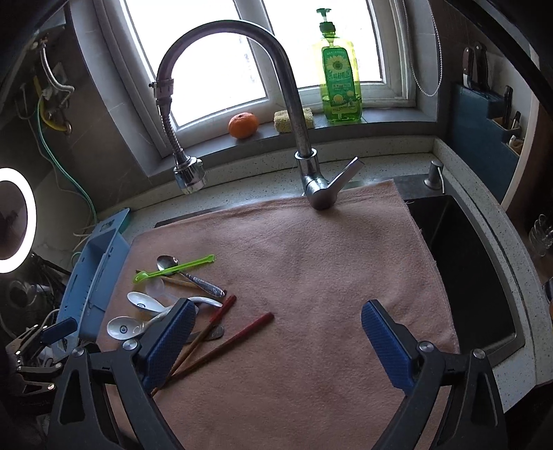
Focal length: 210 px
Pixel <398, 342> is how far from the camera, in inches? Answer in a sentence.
Along the camera's viewing axis, pixel <398, 342> is 2.7in out.
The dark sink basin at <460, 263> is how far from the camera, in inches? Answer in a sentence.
Along the camera's viewing axis, the dark sink basin at <460, 263> is 9.8in out.
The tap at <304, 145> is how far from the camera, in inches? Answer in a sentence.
Along the camera's viewing axis, the tap at <304, 145> is 12.0in out.
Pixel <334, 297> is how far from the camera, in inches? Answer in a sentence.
Along the camera's viewing axis, pixel <334, 297> is 8.9in out.
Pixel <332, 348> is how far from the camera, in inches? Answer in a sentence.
Along the camera's viewing axis, pixel <332, 348> is 7.6in out.
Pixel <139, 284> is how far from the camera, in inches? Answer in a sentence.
Along the camera's viewing axis, pixel <139, 284> is 12.7in out.
